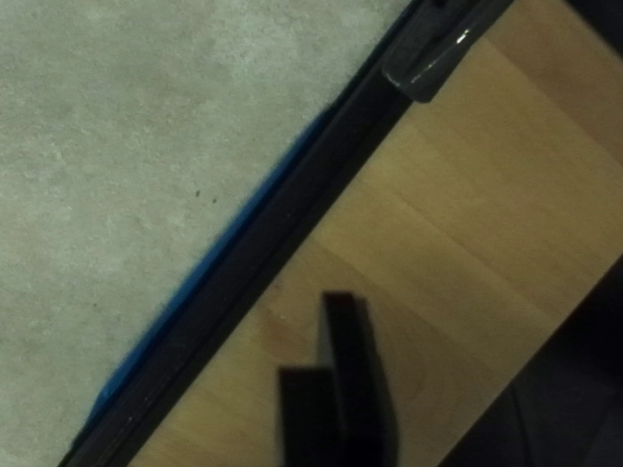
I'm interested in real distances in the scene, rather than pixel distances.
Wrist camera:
How long would a straight line from the spot at (210, 53) to the spot at (112, 145) be?
Approximately 2.0 inches.
How far away from the viewer does the spot at (268, 280) sit?
Approximately 14.5 inches.
Camera-to-spot at (112, 145) range?
Approximately 13.9 inches.
Which lies at the greater depth: the spot at (210, 53) or the spot at (525, 451)?
The spot at (525, 451).
I want to know how far the spot at (120, 325) is from the camera.
Approximately 14.8 inches.
what's the real distance the spot at (26, 314) to the spot at (120, 325)
Approximately 1.5 inches.
